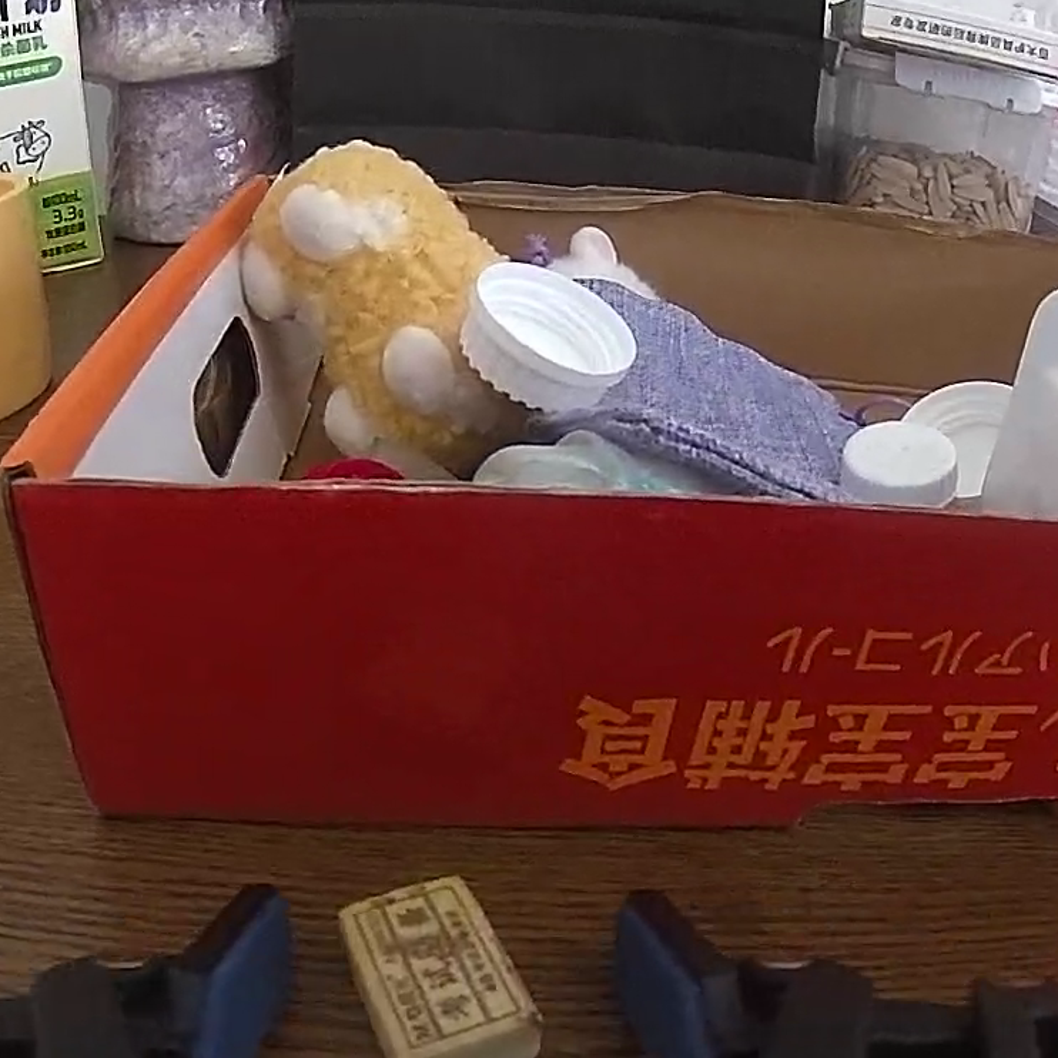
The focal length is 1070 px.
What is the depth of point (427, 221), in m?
0.26
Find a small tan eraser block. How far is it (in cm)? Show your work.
Location: (442, 985)
Edge pixels: (367, 1011), (510, 958)
Size in the image = sqrt((510 - 367)^2 + (1011 - 958)^2) = 153 px
Real size: about 2.3 cm
Depth = focal length * real size / size in the image = 1070 * 2.3 / 153 = 16.1 cm
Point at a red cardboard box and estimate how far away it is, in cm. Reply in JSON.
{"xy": [678, 686], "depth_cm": 16.8}
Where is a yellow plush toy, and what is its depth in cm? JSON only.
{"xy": [371, 308], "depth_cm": 26.2}
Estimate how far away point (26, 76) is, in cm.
42.9
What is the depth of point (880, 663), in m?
0.16
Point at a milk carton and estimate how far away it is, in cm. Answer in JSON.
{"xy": [7, 44], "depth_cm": 41.5}
